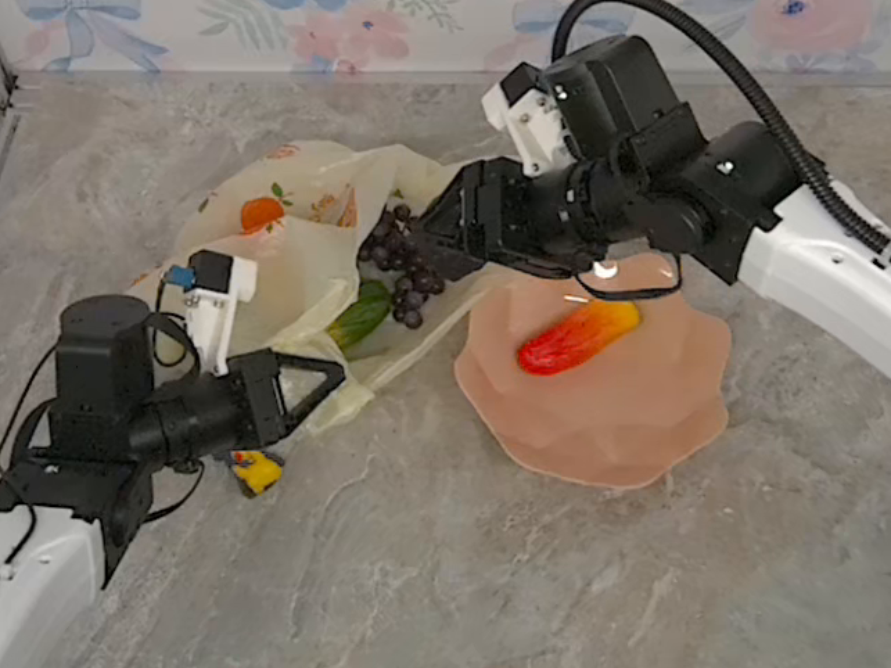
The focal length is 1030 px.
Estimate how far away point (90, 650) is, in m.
0.83
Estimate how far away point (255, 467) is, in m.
0.91
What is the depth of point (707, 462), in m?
0.94
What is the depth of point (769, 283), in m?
0.56
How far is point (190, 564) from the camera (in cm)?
87.6
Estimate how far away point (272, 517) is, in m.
0.90
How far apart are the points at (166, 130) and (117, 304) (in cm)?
53.8
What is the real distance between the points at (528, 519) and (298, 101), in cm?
56.5
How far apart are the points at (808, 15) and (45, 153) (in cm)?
90.5
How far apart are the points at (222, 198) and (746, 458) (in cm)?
54.9
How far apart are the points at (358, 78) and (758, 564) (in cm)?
70.7
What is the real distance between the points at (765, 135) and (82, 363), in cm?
43.3
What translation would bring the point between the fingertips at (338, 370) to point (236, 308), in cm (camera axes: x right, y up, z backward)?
-7.0, 5.5, 5.3
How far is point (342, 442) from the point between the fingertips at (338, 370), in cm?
16.1
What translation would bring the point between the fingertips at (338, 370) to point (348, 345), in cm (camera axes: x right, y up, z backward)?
-0.8, -0.9, -18.5
